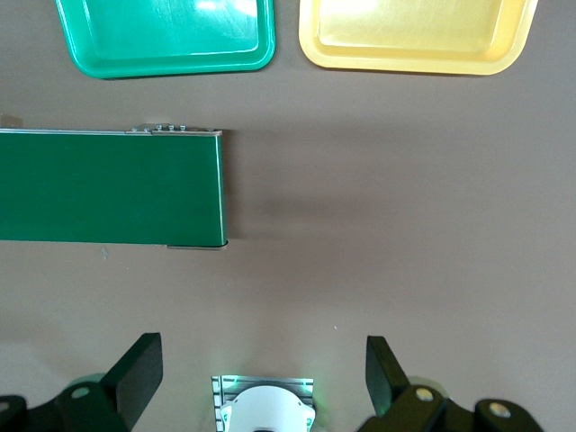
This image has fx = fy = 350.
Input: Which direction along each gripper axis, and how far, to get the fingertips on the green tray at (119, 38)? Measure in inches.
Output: left by 8.0, up by 10.0, forward by 12.0
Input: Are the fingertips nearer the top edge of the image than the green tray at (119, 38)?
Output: no
